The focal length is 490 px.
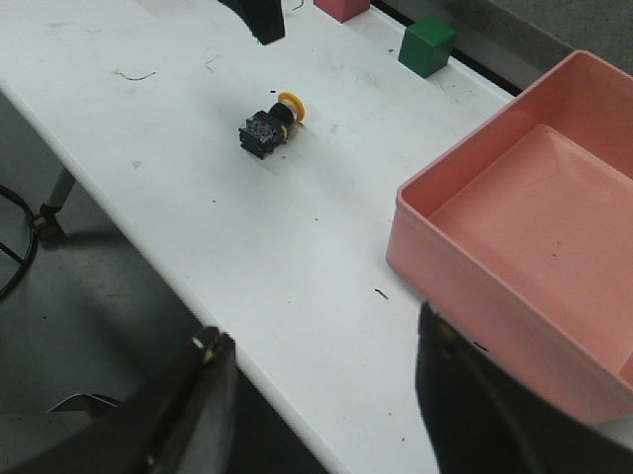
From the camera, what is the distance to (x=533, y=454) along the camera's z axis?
0.204 feet

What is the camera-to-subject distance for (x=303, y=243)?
0.480m

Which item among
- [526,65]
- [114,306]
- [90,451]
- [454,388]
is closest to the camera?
[90,451]

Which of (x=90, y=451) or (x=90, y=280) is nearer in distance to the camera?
(x=90, y=451)

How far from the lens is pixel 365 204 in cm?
51.4

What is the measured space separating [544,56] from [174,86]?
0.434 m

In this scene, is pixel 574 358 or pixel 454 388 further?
pixel 574 358

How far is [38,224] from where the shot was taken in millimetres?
1312

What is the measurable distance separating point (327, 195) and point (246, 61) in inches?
9.08

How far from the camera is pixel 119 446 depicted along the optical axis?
67mm

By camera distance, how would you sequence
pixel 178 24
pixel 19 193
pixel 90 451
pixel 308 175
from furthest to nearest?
pixel 19 193, pixel 178 24, pixel 308 175, pixel 90 451

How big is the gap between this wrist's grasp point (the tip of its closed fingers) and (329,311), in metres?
0.328

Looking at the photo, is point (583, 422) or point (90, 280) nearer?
point (583, 422)

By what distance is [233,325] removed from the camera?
426 mm

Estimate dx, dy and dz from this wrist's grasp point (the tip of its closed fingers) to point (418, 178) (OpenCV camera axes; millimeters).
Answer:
(85, -72, 293)

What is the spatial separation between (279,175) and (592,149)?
0.366 m

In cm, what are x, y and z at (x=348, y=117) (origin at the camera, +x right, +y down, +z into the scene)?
(4.2, -13.1, 58.6)

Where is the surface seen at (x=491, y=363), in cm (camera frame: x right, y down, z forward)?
(3.2, 2.5, 9.0)

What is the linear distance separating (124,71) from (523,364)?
536 mm

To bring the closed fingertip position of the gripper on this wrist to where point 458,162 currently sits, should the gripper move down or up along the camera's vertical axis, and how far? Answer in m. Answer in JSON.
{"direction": "up", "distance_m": 0.091}

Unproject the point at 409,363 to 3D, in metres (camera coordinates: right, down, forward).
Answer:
(0.083, 0.119, 0.420)

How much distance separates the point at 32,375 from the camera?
1.132 m

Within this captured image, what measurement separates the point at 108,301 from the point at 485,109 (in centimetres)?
103.1

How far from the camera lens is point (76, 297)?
1.249 m

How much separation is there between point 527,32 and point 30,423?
0.837 m

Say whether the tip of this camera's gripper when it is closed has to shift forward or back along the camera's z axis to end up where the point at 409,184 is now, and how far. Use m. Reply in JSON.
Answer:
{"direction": "forward", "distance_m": 0.285}

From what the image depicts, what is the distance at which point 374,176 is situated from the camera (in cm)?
53.7
